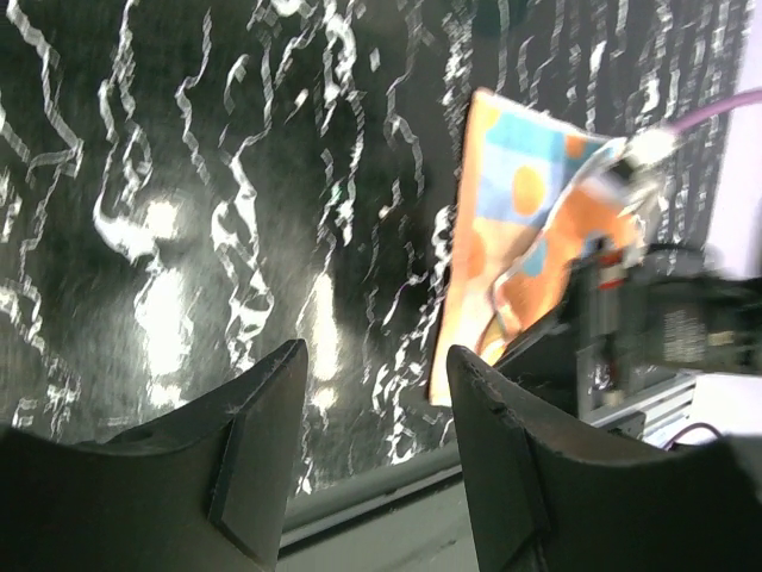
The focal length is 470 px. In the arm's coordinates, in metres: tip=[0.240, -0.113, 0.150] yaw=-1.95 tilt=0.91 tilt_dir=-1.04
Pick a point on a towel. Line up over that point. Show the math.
Towel: pixel (536, 207)
Where the gripper would land: (221, 283)
Error right in the picture ≈ 0.288 m
Error up in the picture ≈ 0.040 m
Picture right, in the arm's axes = (cos(yaw), sin(yaw)) = (cos(-1.95), sin(-1.95)) = (-0.370, -0.929)
Picture up, in the arm's axes = (-sin(yaw), cos(yaw)) = (0.929, -0.370)
Move = error right × picture right + error up × picture up = 0.288 × (-0.370, -0.929) + 0.040 × (0.929, -0.370) = (-0.069, -0.282) m
Target = tip + move = (0.240, -0.113) + (-0.069, -0.282) = (0.171, -0.395) m
Length of the move = √((-0.069)² + (-0.282)²) = 0.290 m
Already lined up (within 0.02 m)? 0.290 ≥ 0.02, so no
